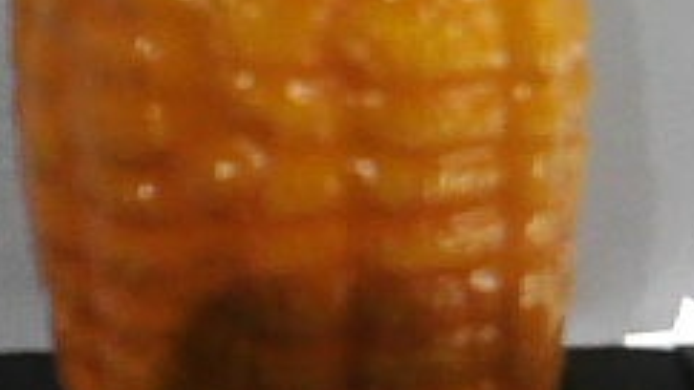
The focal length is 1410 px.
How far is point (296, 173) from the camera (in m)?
0.09
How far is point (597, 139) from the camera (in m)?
0.13
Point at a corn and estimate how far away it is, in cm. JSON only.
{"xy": [305, 15], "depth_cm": 8.5}
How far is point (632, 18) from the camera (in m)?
0.13
